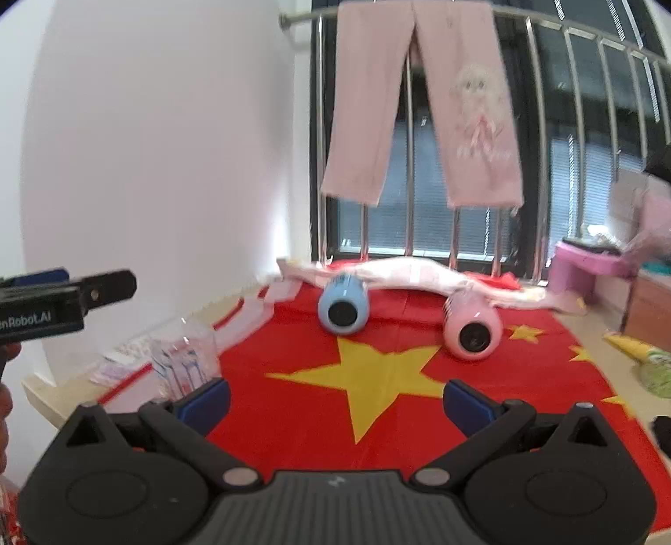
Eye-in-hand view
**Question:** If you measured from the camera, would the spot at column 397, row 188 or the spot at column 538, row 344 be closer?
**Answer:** The spot at column 538, row 344 is closer to the camera.

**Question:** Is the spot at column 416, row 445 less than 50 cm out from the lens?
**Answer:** yes

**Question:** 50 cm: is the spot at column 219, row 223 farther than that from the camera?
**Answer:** yes

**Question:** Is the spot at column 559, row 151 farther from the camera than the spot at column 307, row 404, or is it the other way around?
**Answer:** It's the spot at column 559, row 151.

